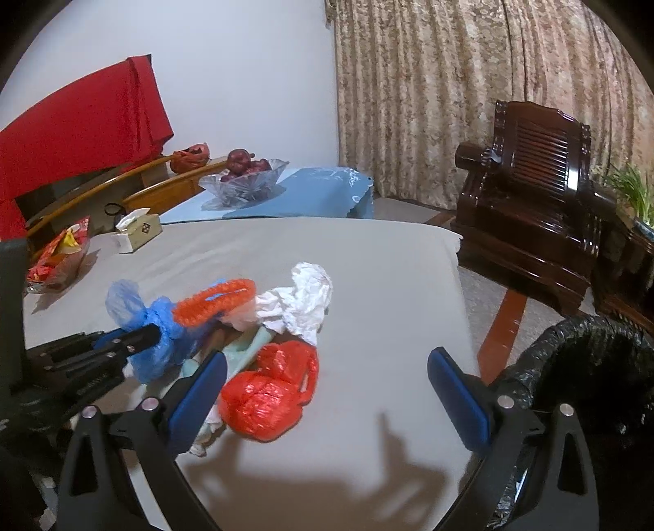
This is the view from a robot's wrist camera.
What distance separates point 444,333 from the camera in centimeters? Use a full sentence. The photo places point 444,333 at a depth of 22.4 centimetres.
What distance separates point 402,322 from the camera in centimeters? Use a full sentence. The photo places point 402,322 at a depth of 24.3 centimetres.
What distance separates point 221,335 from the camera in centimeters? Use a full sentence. The photo places point 221,335 at a depth of 21.7 centimetres.
